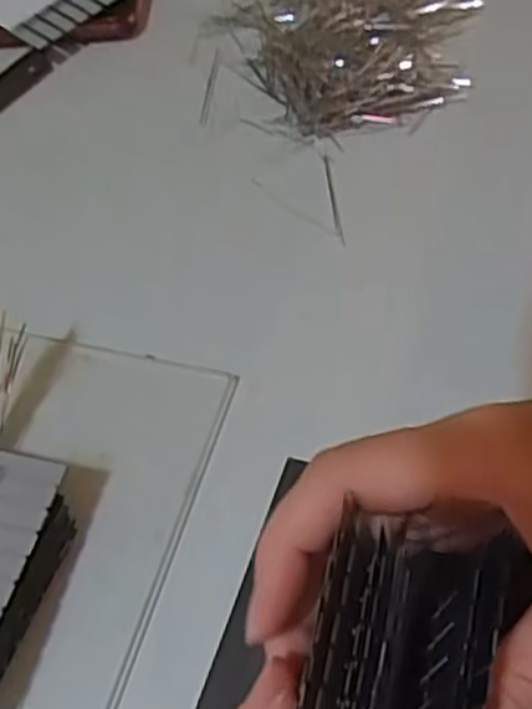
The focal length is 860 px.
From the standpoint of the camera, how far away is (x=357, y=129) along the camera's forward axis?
0.367 metres

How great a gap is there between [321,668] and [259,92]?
0.279 metres

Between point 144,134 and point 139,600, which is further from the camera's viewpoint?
point 144,134

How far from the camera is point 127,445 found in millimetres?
302

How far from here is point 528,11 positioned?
403mm

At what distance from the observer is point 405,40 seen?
0.391 metres

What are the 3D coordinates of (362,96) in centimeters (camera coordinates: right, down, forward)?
(4.1, -10.8, 37.3)

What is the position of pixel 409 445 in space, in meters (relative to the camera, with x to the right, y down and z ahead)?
(0.034, 0.022, 0.205)

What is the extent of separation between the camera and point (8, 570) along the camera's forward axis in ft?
0.820

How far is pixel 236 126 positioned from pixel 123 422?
0.149 meters

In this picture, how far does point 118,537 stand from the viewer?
0.933 ft

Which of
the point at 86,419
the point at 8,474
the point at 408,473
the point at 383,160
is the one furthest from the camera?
the point at 383,160

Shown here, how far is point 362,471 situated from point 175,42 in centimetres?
28.1

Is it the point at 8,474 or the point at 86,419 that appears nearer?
the point at 8,474

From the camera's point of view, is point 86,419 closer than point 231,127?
Yes

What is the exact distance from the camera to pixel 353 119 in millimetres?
368

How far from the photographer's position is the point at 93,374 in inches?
12.47

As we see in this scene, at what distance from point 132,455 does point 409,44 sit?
0.222 meters

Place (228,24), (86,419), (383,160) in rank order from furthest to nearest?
(228,24) > (383,160) > (86,419)

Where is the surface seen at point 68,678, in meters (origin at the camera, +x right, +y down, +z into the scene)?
(-0.061, 0.100, 0.259)

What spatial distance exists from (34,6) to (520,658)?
14.45 inches

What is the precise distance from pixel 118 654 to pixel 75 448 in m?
0.075

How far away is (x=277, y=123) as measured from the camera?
1.245 ft
